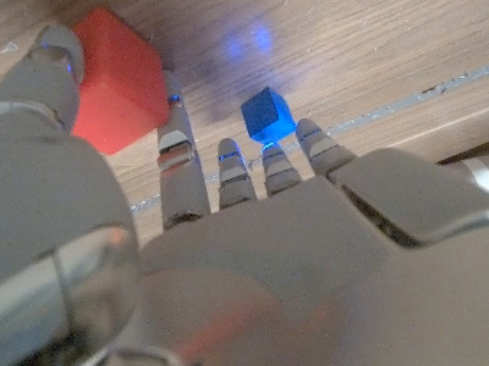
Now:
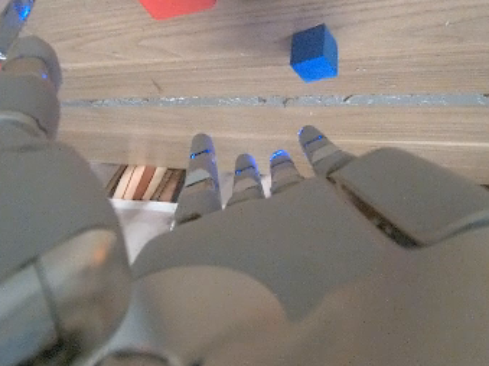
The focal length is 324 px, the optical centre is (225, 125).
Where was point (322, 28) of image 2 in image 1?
[267, 91]
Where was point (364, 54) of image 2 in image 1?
[311, 98]
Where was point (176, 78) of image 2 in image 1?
[132, 187]
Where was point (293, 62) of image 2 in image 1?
[251, 134]
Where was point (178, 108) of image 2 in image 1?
[141, 213]
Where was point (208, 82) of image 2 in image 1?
hidden
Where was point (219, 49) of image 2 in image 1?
hidden
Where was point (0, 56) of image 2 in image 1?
out of view
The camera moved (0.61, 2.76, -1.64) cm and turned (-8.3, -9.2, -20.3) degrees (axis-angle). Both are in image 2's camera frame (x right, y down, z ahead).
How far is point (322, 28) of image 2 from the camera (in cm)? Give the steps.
Same point in image 1: (267, 91)
Lens distortion: small, but non-square pixels can throw off triangulation
Depth by eye ≈ 22.0 cm
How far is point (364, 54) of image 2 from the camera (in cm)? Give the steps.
Same point in image 1: (311, 98)
Lens distortion: small, but non-square pixels can throw off triangulation
Depth by eye ≈ 24.2 cm
